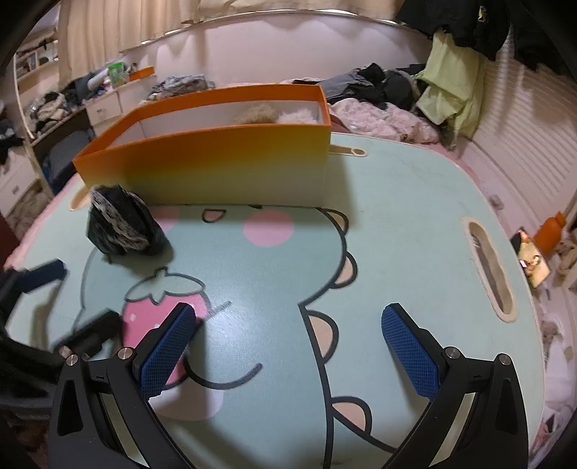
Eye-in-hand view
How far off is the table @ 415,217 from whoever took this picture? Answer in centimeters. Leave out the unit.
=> 15.7
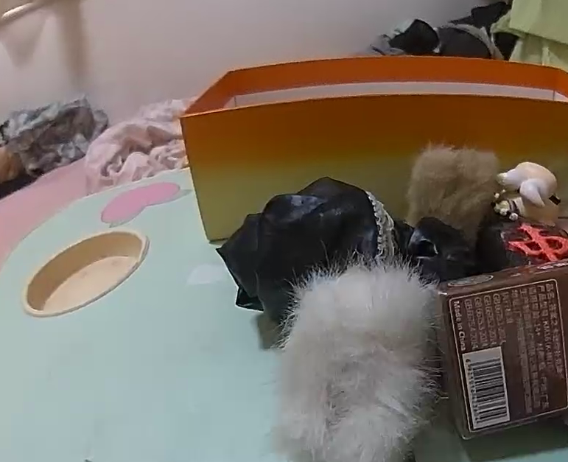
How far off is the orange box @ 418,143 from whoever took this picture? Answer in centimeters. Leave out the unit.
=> 18.9
